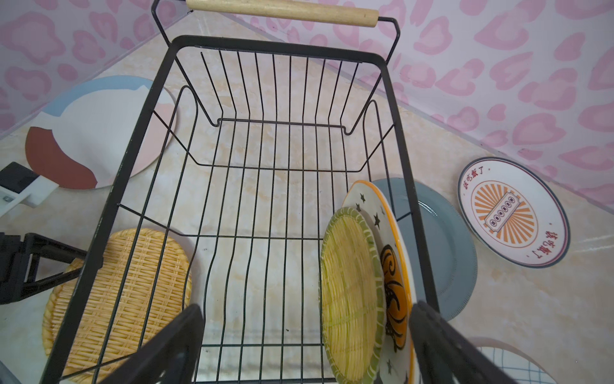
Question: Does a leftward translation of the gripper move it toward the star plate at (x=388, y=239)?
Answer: No.

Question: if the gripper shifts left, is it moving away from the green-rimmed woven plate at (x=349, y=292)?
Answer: Yes.

